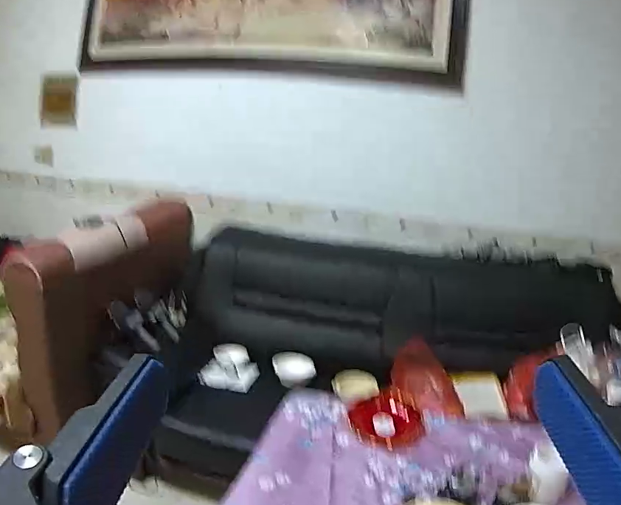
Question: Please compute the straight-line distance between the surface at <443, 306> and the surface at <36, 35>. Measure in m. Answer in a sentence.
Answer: As the crow flies, the surface at <443, 306> to the surface at <36, 35> is 2.63 m.

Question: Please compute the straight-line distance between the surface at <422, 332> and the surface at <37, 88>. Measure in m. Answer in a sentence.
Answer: As the crow flies, the surface at <422, 332> to the surface at <37, 88> is 2.43 m.

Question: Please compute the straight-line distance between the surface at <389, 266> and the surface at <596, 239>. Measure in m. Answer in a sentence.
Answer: As the crow flies, the surface at <389, 266> to the surface at <596, 239> is 0.97 m.

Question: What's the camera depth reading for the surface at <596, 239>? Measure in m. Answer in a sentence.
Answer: In this image, the depth of the surface at <596, 239> is roughly 1.76 m.

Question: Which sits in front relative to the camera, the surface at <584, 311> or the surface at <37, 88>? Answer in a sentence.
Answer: Out of the surface at <584, 311> and the surface at <37, 88>, closest to the camera is the surface at <584, 311>.

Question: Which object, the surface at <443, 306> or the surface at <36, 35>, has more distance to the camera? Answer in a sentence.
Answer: Between the surface at <443, 306> and the surface at <36, 35>, the more distant from the lens is the surface at <36, 35>.

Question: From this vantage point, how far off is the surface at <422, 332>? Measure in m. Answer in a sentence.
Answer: The camera is separated from the surface at <422, 332> by 1.71 m.

